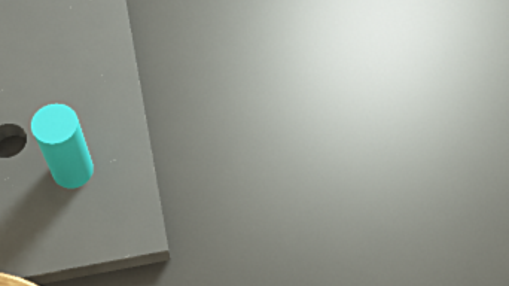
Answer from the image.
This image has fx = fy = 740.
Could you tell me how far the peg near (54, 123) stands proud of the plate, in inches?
2.1 inches.
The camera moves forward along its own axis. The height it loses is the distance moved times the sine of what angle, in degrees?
62 deg.
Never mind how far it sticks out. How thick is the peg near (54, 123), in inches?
0.9 inches.
